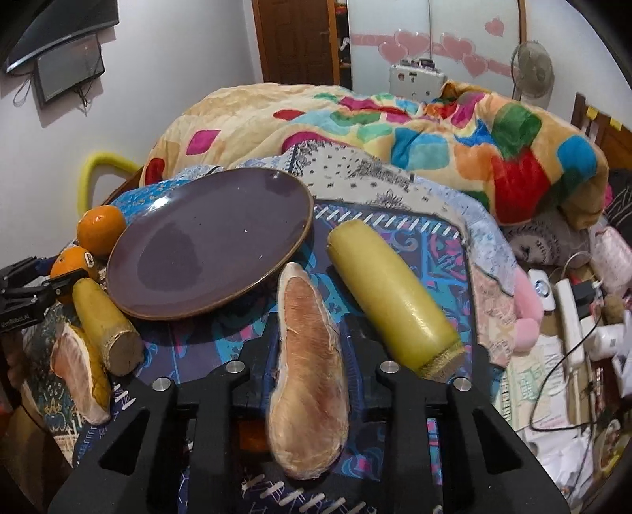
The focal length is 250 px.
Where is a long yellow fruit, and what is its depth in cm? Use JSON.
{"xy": [391, 301], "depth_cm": 11.6}
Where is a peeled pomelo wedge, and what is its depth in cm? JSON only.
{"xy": [310, 380], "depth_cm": 7.3}
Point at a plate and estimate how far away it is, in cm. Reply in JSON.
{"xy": [209, 241], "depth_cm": 19.7}
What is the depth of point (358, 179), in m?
0.232
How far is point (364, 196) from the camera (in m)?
0.216
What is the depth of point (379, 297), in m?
0.121
